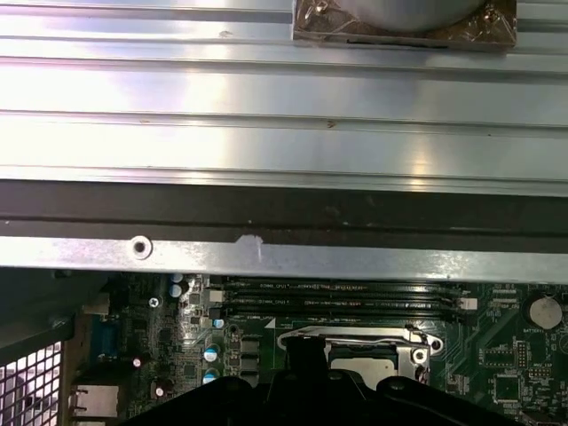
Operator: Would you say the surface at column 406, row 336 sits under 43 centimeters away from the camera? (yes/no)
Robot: Yes
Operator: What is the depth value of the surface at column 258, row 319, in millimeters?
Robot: 219
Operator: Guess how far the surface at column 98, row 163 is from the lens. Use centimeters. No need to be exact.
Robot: 25
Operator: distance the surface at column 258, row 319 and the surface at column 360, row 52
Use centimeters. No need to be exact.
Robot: 20
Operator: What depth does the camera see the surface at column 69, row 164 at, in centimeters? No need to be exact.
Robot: 25
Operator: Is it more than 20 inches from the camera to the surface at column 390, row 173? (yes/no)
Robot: No
